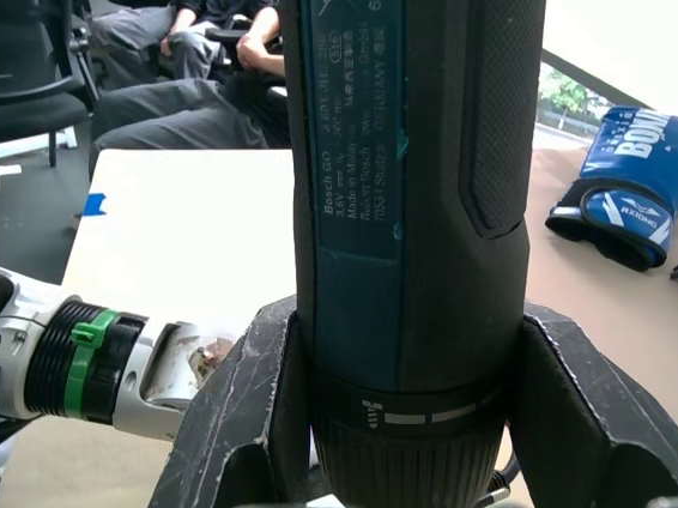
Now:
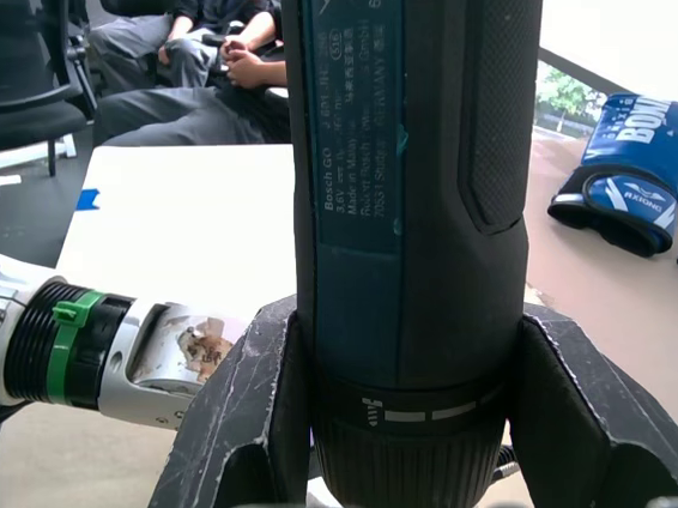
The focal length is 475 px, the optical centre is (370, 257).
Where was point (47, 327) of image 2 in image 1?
[65, 347]
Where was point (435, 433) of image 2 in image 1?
on the gripper
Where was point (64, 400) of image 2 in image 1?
[79, 416]
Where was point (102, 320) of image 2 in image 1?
[117, 340]
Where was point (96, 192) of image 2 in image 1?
[102, 196]
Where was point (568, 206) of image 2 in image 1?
[565, 219]
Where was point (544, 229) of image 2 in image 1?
[541, 241]
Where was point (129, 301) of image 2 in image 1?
[142, 320]
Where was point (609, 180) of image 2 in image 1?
[606, 194]
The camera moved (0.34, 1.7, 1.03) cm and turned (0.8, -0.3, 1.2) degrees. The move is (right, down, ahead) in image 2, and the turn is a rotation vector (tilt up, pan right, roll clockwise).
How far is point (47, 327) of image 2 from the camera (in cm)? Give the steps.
Match in image 1: (65, 347)
Lens distortion: small
Corrected for the turn = (65, 347) rotated by (-0.8, 0.3, -1.2) degrees = (70, 360)
Disparity in y = 360 - 327 = 33 px
Pixels from centre = 360 - 257 = 103 px
Depth = (focal length × move down - pixels from centre × move ahead) / disparity = (475 × 1.7 - 103 × 1.03) / 33 = (807.5 - 106.09) / 33 = 701.41 / 33 = 21.3 cm
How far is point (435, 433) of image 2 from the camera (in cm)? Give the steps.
Match in image 1: it moves with the camera, so can't triangulate
Depth by eye ≈ 7.6 cm
